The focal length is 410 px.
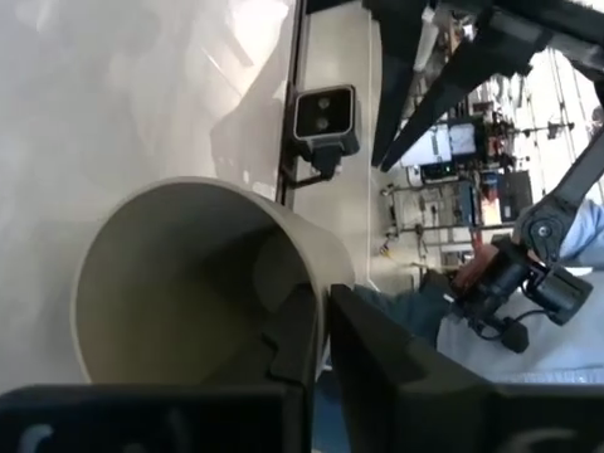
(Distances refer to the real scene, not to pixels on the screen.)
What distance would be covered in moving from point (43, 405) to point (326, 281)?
7.6 centimetres

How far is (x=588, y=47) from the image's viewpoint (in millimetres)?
162

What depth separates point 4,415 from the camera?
0.112ft

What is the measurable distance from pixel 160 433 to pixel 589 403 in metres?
0.038

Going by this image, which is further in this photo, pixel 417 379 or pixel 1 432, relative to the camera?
pixel 417 379

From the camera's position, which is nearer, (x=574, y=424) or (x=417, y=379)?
(x=574, y=424)

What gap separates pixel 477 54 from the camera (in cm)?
18.6

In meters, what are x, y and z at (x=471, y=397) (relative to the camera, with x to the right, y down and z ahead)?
(0.016, 0.016, 0.039)

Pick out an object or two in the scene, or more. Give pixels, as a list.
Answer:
- olive-brown tumbler (194,302)

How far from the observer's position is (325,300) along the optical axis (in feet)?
0.324

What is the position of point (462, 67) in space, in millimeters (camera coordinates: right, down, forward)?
(74, -74, 193)

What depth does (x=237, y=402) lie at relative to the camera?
35mm

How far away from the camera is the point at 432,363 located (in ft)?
0.217

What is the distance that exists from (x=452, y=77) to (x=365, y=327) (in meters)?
0.162

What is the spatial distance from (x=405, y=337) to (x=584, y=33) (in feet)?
0.511

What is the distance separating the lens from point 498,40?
0.179m

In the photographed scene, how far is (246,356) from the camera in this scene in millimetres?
67
